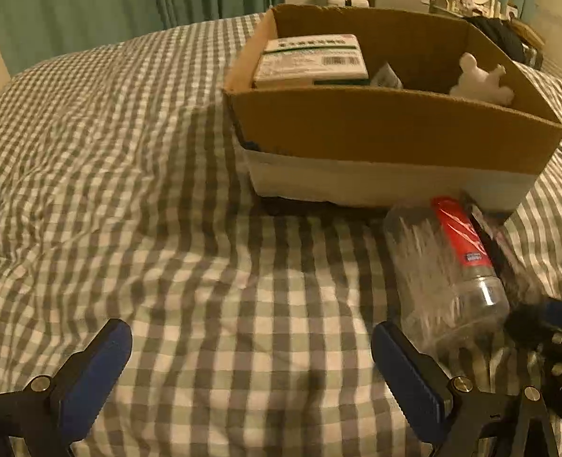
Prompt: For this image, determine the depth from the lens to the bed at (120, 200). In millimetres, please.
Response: The camera is 226 millimetres from the bed at (120, 200).

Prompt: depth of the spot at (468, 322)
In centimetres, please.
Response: Around 12 centimetres.

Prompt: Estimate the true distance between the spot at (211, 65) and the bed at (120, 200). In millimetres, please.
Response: Around 272 millimetres.

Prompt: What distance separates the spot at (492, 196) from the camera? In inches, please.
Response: 7 inches from the camera.

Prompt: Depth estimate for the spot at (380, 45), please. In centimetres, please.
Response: Its depth is about 25 centimetres.

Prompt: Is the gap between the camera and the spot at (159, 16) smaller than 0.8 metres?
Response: No

